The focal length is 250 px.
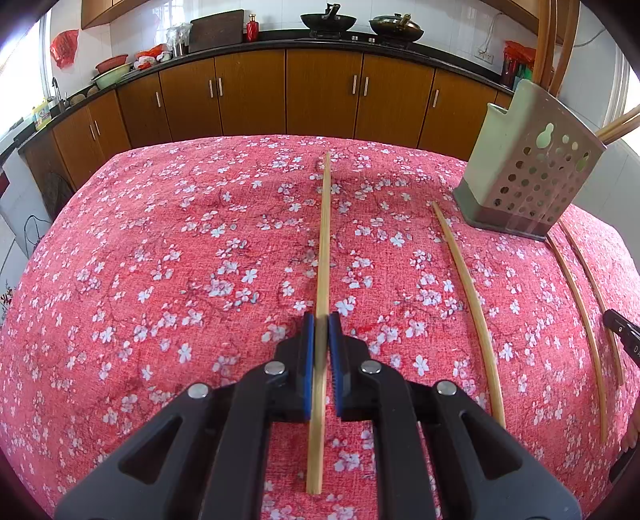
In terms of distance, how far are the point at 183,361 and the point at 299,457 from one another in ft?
0.255

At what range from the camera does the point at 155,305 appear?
0.428ft

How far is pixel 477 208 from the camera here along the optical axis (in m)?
0.188

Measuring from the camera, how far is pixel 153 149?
0.885 feet

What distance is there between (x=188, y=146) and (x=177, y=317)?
247 millimetres

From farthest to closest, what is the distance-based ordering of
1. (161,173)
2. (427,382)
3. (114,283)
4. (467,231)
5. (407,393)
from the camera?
(161,173) > (467,231) > (114,283) > (427,382) > (407,393)

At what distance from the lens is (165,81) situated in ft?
3.086

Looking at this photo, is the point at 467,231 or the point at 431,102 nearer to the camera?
the point at 467,231

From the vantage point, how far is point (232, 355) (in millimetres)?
117

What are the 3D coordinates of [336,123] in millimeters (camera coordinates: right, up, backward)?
(99, 767, -1216)

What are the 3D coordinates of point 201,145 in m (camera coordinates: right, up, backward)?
(-0.152, 0.150, -0.268)

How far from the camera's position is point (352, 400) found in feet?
0.218

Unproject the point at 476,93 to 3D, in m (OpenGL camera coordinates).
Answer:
(0.894, 0.947, -0.928)

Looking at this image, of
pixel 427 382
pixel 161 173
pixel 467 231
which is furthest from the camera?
pixel 161 173

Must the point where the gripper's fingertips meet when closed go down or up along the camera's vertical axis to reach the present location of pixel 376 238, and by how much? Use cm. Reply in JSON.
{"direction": "up", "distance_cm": 5.1}

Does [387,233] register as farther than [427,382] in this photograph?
Yes

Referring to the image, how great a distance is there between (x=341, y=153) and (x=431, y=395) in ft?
0.833

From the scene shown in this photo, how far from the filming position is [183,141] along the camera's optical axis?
0.911ft

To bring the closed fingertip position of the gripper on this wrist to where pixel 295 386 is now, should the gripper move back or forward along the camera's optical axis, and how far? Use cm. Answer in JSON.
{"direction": "back", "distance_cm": 6.0}

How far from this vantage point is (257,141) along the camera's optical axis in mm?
272

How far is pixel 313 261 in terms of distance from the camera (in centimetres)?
16.0

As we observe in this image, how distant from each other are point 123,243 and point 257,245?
0.124 meters

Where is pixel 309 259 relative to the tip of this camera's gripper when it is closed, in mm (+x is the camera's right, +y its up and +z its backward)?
(-5, 36, -30)

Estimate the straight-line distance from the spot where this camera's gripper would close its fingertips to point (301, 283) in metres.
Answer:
0.030

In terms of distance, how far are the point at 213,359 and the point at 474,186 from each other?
0.248 m

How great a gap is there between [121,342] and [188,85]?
4.938 ft

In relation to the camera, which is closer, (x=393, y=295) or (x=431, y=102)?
(x=393, y=295)
